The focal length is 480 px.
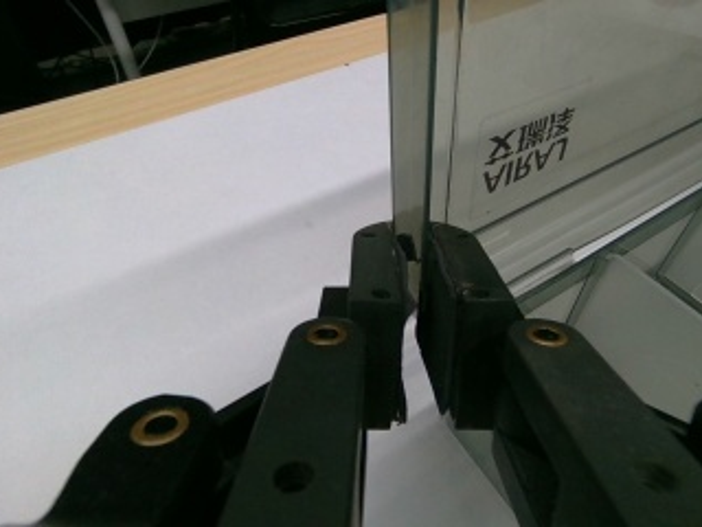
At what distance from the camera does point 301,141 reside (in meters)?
0.228

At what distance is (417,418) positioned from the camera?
0.439ft

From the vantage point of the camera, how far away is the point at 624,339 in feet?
0.377

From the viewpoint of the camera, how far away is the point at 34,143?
273mm

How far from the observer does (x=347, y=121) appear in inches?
9.34

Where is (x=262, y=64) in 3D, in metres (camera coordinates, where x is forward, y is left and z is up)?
(0.326, 0.060, 0.135)

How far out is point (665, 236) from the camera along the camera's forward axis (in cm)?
13.8

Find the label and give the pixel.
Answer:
(527,150)

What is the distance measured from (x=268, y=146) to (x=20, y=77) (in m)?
1.382

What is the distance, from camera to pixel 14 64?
4.047ft

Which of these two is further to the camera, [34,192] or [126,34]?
[126,34]

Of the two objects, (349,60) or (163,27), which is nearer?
(349,60)

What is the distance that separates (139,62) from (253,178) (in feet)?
5.184

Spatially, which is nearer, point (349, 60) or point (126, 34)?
point (349, 60)

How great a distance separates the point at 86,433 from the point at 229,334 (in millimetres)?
47

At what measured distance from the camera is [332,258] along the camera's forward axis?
0.580 ft

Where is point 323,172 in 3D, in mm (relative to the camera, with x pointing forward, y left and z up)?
(211, 12, 40)

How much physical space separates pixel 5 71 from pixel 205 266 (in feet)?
4.742
